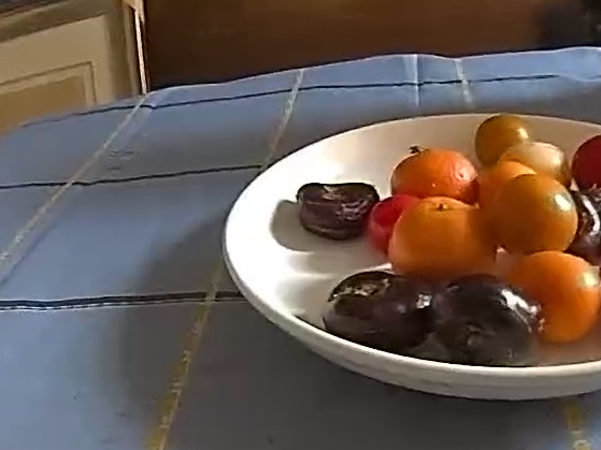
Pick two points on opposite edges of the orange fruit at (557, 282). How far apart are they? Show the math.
Actual size ≈ 3.6 cm
Edge pixels: (540, 252), (587, 333)
Apparent size = √((587 - 540)² + (333 - 252)²) = 94 px
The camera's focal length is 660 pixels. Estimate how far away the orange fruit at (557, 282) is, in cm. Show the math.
Depth = focal length · actual size / apparent size = 660 · 3.6 / 94 = 25.3 cm
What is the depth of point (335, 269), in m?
0.320
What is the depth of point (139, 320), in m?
0.313
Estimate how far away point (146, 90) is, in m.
1.120
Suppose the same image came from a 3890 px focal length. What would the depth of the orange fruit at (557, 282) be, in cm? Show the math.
Depth = focal length · actual size / apparent size = 3890 · 3.6 / 94 = 149.0 cm
